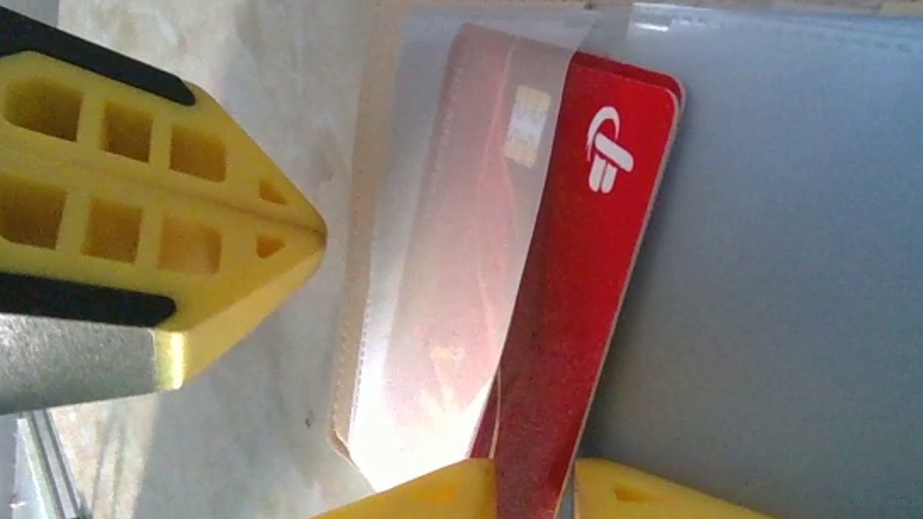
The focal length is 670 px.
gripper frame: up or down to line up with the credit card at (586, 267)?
up
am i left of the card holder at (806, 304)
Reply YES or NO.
YES
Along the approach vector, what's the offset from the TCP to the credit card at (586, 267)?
17 mm
